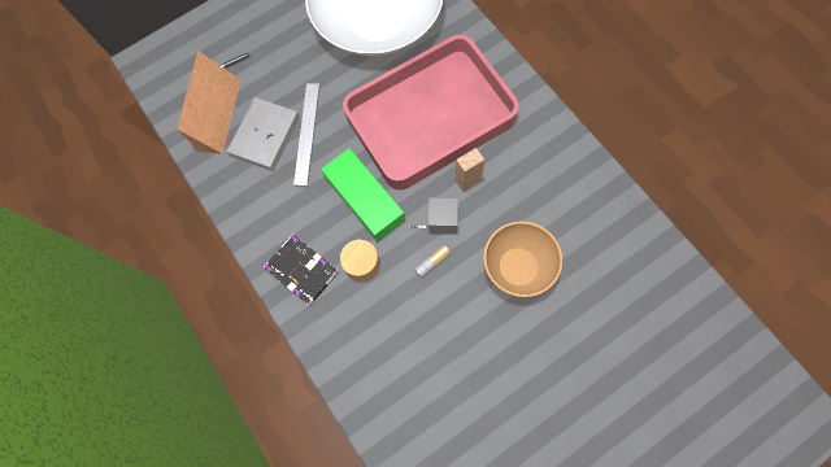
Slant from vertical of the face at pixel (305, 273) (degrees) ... 90
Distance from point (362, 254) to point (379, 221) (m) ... 0.049
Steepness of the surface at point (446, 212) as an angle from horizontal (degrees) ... 0
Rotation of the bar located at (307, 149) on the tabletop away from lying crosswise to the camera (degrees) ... 87
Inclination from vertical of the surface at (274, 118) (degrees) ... 90
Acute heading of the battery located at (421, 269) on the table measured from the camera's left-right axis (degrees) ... 41
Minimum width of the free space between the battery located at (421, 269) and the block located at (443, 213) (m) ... 0.018
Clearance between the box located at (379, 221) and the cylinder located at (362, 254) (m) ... 0.011
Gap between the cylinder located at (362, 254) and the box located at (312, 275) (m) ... 0.008
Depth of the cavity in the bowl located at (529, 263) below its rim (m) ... 0.042
